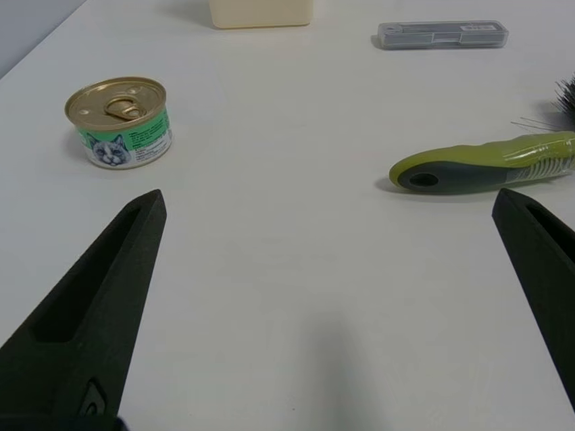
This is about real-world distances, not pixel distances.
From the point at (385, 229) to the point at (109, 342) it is 8 inches.
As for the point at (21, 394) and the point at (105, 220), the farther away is the point at (105, 220).
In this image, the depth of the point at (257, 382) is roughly 7 inches.
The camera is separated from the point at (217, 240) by 10 inches.
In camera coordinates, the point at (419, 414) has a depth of 7 inches.
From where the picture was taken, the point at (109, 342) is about 3 inches away.
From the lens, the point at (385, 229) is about 10 inches away.
